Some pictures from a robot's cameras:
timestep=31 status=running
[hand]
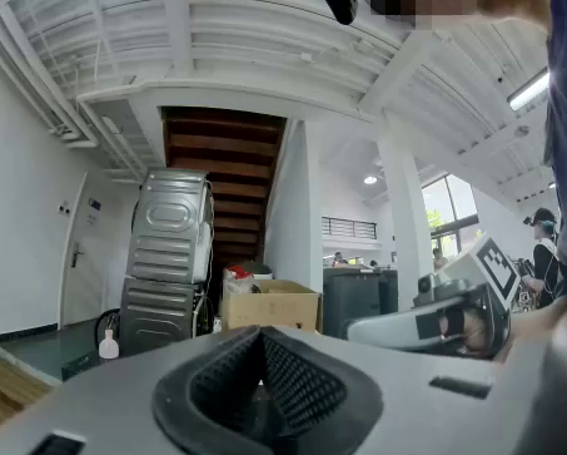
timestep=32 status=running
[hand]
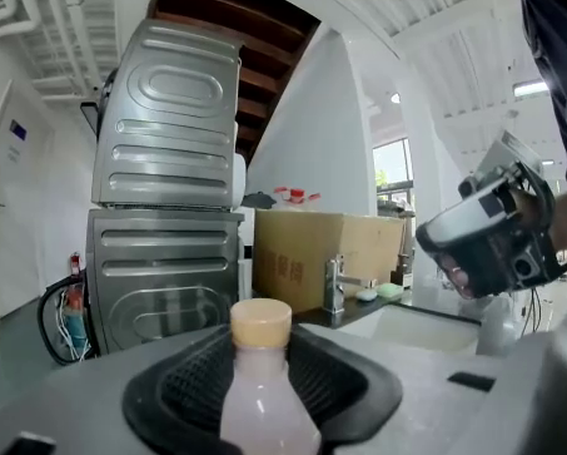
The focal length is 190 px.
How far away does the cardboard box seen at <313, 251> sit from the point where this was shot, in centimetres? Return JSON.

{"result_cm": 66.2}

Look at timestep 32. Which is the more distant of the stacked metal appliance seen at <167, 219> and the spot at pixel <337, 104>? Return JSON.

{"result": "spot at pixel <337, 104>"}

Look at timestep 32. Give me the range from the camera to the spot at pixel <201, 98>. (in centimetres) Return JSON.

{"result_cm": 59.7}

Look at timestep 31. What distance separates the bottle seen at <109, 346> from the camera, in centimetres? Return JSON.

{"result_cm": 46.2}

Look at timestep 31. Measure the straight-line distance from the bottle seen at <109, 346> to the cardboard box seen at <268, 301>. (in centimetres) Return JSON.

{"result_cm": 76.8}

